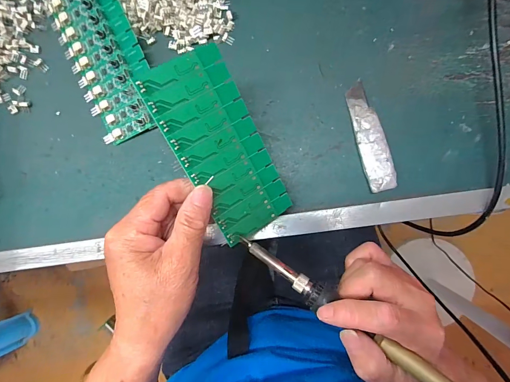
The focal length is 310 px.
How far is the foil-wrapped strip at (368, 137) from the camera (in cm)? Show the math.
Edges: (356, 83), (385, 191)
Real span ≈ 9.9 cm
Span in pixels = √((385 − 356)² + (191 − 83)²) = 112 px
Depth = focal length × real span ÷ span in pixels = 310 × 9.9 ÷ 112 = 27.4 cm
